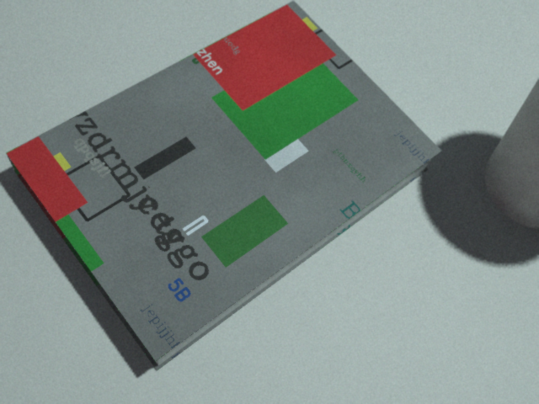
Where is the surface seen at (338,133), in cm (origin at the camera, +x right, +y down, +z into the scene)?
(4.0, -4.0, 36.0)

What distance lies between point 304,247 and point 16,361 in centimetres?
15.4

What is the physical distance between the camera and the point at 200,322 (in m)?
0.301

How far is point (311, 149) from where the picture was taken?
1.157ft

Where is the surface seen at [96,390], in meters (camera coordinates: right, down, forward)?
(-0.084, 0.092, 0.303)

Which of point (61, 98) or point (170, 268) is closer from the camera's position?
point (170, 268)

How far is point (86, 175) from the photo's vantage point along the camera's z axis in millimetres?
327

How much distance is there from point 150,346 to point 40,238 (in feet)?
0.301

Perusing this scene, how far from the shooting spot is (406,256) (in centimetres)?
35.7

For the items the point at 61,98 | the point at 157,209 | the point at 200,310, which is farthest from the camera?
the point at 61,98

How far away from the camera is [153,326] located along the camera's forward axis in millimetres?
297

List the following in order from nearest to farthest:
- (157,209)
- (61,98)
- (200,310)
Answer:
1. (200,310)
2. (157,209)
3. (61,98)

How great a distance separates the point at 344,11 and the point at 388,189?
154 millimetres

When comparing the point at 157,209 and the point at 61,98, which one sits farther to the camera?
the point at 61,98

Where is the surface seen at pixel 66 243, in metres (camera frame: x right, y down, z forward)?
(-0.109, 0.022, 0.333)

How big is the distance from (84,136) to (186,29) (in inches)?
4.53

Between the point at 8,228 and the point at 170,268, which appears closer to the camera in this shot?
the point at 170,268

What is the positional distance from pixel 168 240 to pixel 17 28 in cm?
18.3

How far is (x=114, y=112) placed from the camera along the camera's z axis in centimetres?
34.6

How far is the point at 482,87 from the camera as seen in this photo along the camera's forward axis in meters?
0.420

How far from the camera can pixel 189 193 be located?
0.330 metres

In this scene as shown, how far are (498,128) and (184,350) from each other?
24.6 centimetres

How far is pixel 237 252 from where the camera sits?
1.047 ft
